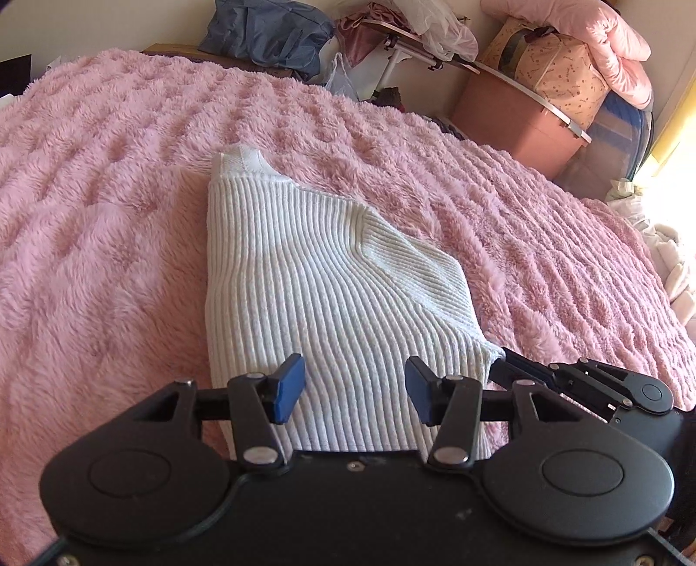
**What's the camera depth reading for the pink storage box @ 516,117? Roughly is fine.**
Depth: 1073 mm.

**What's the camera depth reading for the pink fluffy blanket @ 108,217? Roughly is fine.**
Depth: 210 mm.

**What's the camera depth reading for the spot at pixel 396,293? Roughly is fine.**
Depth: 222 mm.

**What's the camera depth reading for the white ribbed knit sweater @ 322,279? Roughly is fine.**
Depth: 209 mm.

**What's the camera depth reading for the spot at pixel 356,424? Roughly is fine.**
Depth: 155 mm.

